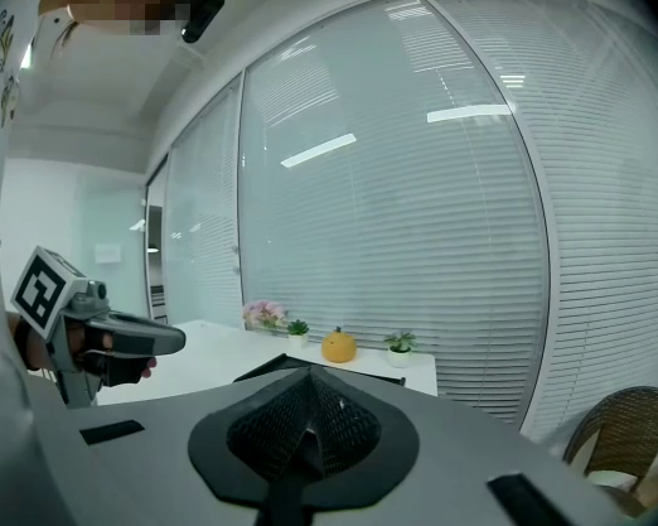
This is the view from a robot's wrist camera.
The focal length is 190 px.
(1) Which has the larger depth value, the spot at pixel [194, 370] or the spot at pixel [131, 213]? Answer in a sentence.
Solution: Seen from the camera, of the spot at pixel [194, 370] and the spot at pixel [131, 213] the further one is the spot at pixel [131, 213].
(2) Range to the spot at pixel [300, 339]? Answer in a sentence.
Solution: As far as I can tell, the spot at pixel [300, 339] is 56.5 cm from the camera.
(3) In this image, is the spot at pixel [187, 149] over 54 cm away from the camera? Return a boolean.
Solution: true
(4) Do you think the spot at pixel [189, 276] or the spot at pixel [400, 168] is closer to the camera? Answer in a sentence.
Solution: Between the spot at pixel [189, 276] and the spot at pixel [400, 168], the one closer to the camera is the spot at pixel [400, 168].
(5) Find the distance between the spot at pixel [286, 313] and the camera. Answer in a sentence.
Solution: In this image, the depth of the spot at pixel [286, 313] is roughly 68.8 cm.
